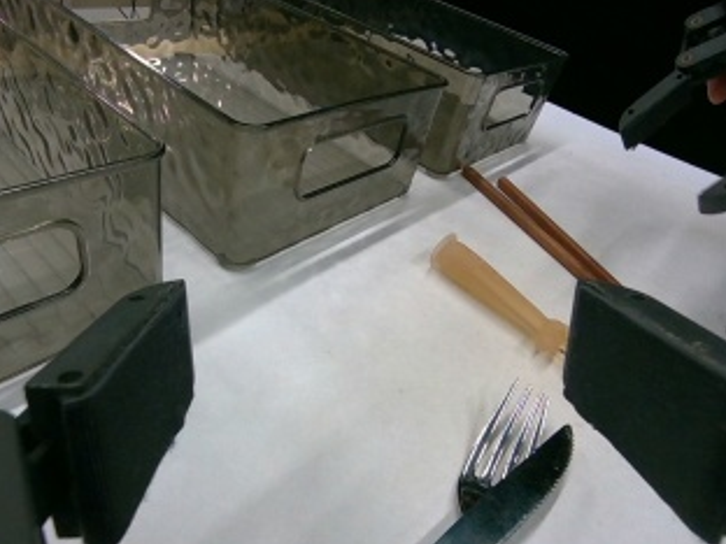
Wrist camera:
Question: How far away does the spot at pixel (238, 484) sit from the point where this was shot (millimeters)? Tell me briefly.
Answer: Along the camera's viewing axis, the spot at pixel (238, 484) is 166 mm out.

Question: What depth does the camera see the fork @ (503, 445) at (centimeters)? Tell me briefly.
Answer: Relative to the camera, the fork @ (503, 445) sits at a depth of 20.4 cm.

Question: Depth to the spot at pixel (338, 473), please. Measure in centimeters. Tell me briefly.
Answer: Along the camera's viewing axis, the spot at pixel (338, 473) is 17.8 cm out.

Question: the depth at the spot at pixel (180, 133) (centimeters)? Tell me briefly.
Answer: The spot at pixel (180, 133) sits 22.5 cm from the camera.

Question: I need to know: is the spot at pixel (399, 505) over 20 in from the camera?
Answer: Nope

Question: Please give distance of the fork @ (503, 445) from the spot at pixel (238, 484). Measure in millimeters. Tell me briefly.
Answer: The estimated distance from the spot at pixel (238, 484) to the fork @ (503, 445) is 105 mm.

